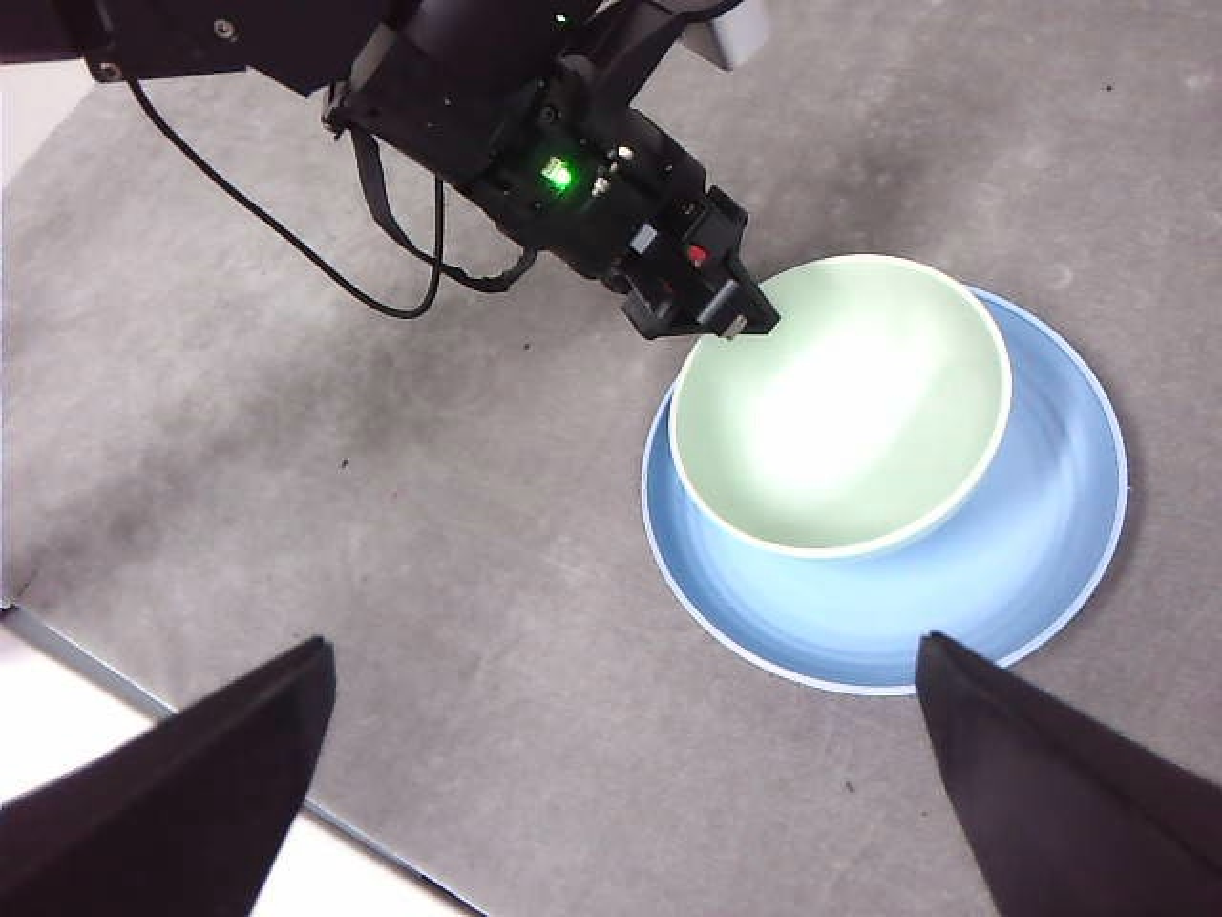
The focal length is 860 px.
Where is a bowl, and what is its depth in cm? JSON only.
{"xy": [839, 405], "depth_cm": 39.9}
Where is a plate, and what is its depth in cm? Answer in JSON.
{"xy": [1041, 553], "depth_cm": 35.4}
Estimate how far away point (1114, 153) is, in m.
0.440
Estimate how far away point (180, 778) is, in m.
0.087
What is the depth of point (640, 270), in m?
0.352
